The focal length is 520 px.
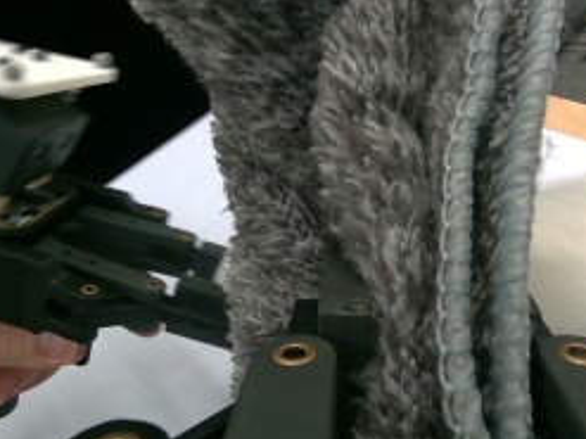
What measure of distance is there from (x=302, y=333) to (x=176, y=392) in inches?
10.80

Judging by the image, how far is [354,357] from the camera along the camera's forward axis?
81 millimetres

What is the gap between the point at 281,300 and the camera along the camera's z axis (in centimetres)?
11.7

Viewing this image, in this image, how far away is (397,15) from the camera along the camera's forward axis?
0.275ft

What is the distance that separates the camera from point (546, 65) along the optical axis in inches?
2.84

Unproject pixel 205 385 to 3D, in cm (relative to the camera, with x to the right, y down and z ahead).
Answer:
(-5.4, 10.5, 33.2)

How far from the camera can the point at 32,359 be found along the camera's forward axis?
0.670 ft

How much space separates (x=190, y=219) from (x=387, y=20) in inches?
15.37

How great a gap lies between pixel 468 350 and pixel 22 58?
0.199 metres

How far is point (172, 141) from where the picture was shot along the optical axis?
568mm

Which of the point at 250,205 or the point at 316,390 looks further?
the point at 250,205

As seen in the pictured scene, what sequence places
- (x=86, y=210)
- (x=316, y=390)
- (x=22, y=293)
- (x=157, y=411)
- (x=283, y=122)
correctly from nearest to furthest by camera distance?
(x=316, y=390), (x=283, y=122), (x=22, y=293), (x=86, y=210), (x=157, y=411)

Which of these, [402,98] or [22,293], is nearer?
[402,98]

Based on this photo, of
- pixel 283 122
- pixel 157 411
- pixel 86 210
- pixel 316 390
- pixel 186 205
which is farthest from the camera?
pixel 186 205

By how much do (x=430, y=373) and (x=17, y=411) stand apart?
38.2 centimetres

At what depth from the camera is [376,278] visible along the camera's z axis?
0.269 feet

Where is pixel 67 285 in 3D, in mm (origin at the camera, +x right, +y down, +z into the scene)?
(-75, 23, 186)

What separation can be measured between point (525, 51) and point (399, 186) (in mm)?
27

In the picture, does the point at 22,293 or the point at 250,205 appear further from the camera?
the point at 22,293

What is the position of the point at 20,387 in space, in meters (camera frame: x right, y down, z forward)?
(-0.112, 0.070, 0.227)

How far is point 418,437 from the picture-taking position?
71 mm

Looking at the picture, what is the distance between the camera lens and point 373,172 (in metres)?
0.083

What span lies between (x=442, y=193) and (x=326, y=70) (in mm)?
32
